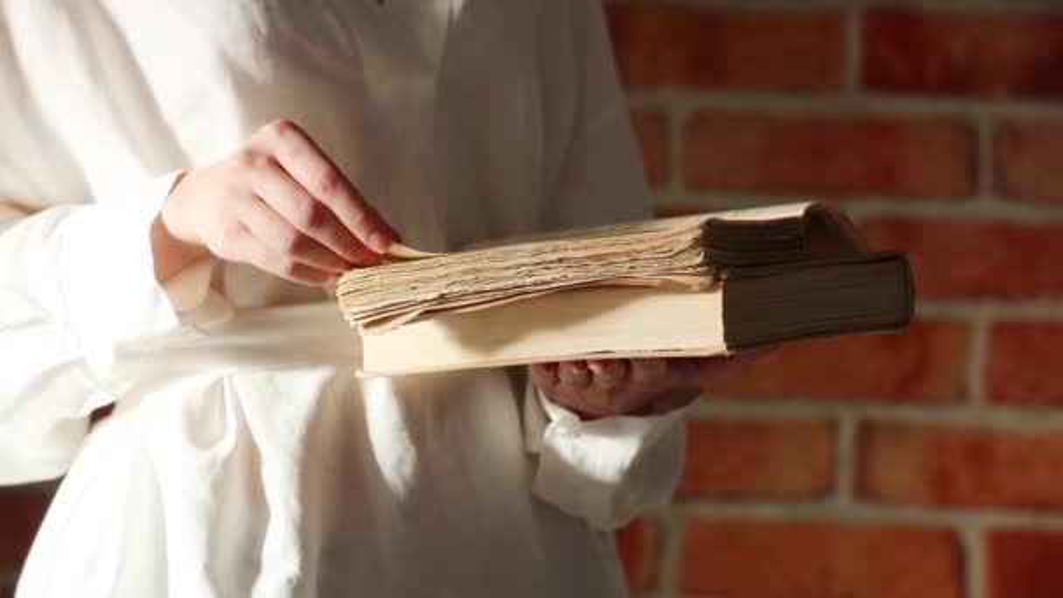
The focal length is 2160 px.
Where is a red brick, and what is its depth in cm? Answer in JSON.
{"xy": [827, 154], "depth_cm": 160.8}
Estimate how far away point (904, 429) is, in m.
1.620
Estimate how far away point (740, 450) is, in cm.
162.5
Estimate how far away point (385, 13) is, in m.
1.136
